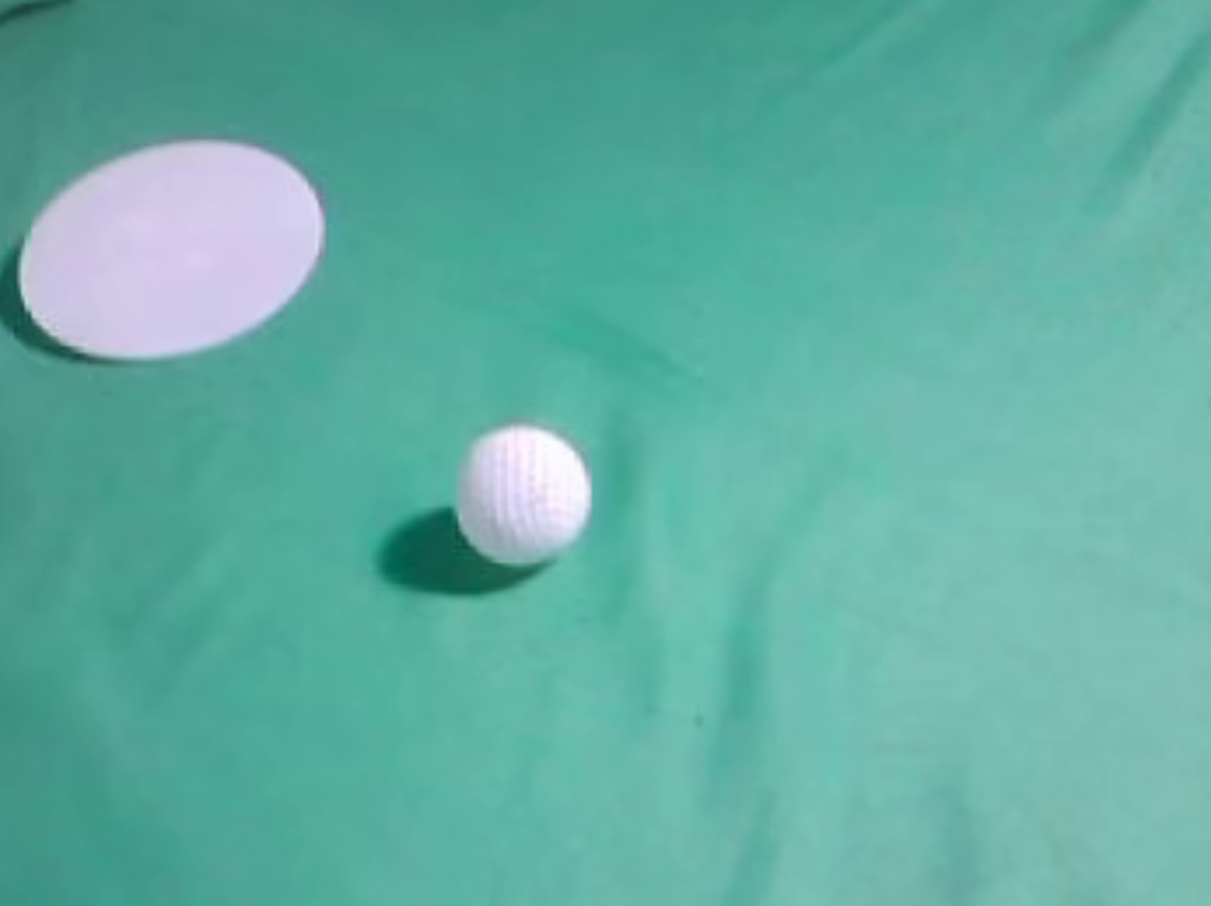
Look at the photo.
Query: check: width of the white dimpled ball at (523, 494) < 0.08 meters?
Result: Yep.
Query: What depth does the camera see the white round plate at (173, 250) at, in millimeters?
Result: Maybe 678 millimeters.
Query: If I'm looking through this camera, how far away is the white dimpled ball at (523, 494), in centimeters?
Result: Roughly 48.6 centimeters from the viewpoint.
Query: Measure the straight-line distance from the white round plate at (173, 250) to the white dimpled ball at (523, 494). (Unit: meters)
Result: It's about 0.261 meters.
